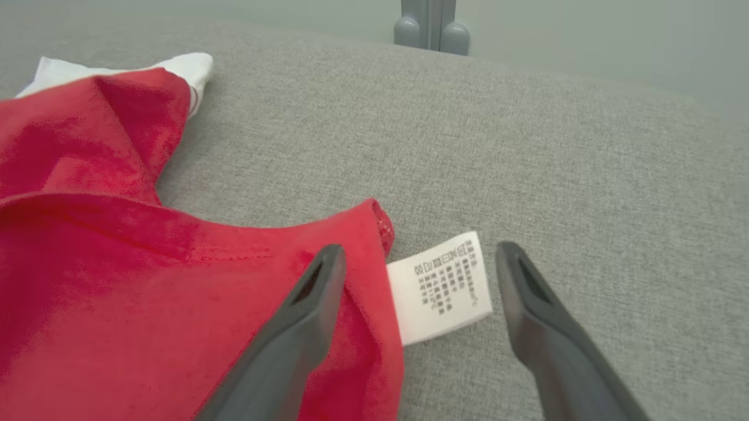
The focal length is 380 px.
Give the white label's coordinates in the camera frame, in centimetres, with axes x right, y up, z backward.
[1.0, -1.7, -11.4]
